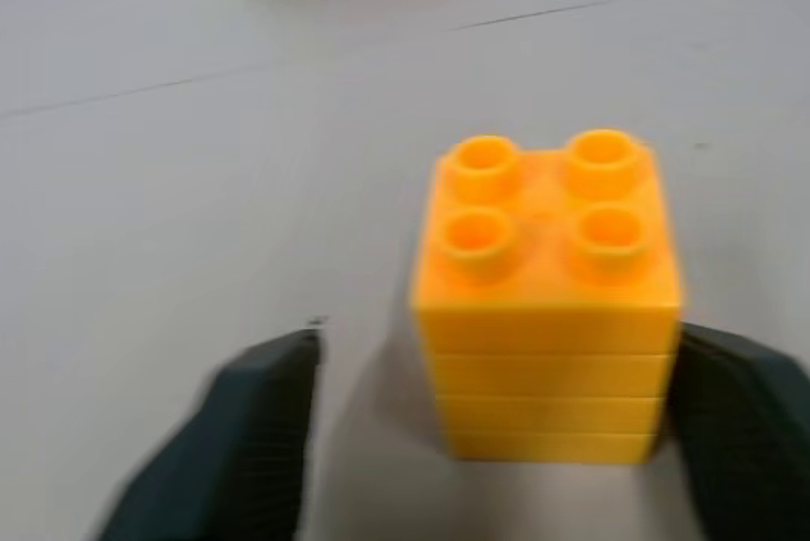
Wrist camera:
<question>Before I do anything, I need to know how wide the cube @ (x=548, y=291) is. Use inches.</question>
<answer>My estimate is 1.3 in.</answer>
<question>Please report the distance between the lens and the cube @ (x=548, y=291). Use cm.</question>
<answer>7.3 cm from the camera.</answer>
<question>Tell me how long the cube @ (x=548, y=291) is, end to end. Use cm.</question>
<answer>Somewhere around 4.8 cm.</answer>
